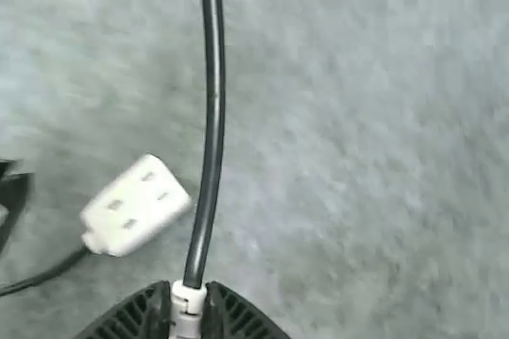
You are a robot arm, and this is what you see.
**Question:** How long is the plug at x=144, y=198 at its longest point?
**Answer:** 5.9 cm

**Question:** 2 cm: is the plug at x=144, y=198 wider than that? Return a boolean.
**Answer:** true

